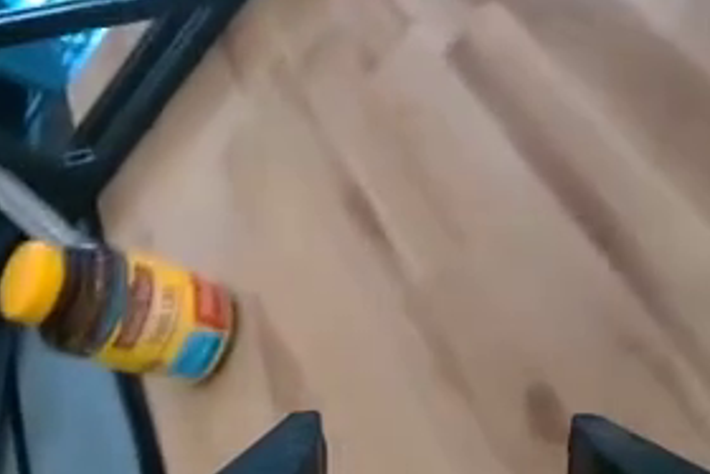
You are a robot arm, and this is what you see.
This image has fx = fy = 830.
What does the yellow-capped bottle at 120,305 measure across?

6.8 centimetres

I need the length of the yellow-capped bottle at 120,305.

14.2 centimetres

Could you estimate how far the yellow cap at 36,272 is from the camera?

47.5 centimetres

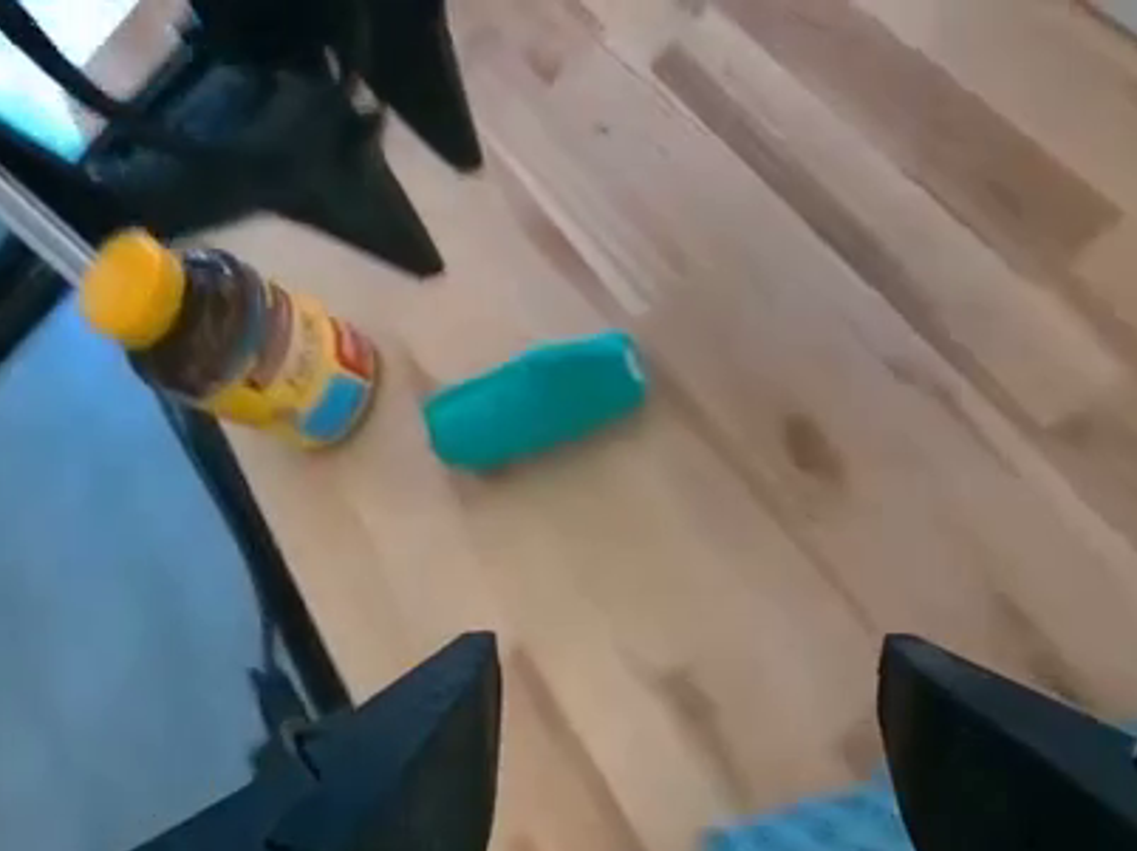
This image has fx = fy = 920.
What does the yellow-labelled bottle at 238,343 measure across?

6.7 centimetres

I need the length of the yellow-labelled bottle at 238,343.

14.3 centimetres

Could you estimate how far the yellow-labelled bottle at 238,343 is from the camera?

42.8 centimetres

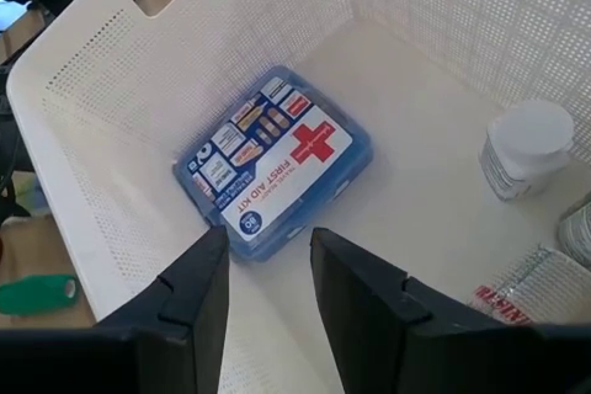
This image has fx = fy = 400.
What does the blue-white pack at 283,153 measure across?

15.4 centimetres

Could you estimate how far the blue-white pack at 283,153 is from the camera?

35.8 centimetres

